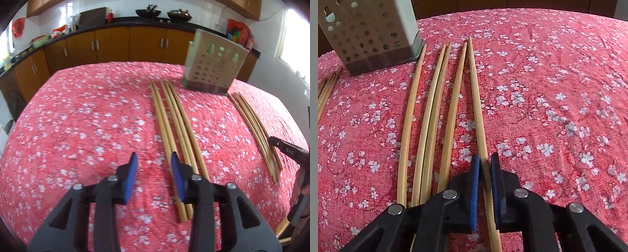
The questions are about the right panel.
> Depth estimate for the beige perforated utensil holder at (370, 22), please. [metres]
about 0.160 metres
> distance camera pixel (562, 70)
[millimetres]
about 178 millimetres
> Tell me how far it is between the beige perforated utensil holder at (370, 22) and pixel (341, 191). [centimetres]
about 18.6 centimetres
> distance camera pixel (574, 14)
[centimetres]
about 27.5 centimetres
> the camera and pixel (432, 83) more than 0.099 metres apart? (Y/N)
Y
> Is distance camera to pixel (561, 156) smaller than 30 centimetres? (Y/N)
Y
